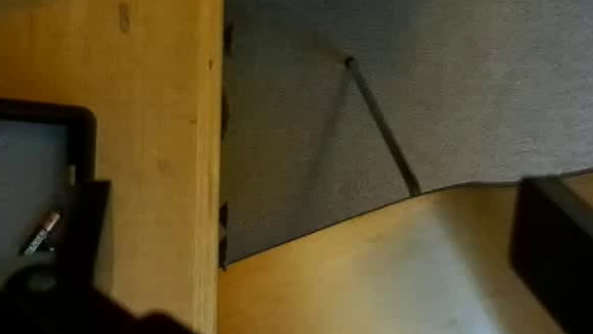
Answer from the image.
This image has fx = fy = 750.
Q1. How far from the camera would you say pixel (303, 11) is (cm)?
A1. 100.0 cm

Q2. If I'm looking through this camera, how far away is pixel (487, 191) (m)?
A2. 0.924 m

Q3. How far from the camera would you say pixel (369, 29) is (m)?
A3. 1.010 m

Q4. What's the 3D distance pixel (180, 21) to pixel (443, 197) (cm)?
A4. 50.5 cm

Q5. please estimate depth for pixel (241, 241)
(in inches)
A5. 40.9 in

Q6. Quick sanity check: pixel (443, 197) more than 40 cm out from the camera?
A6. yes

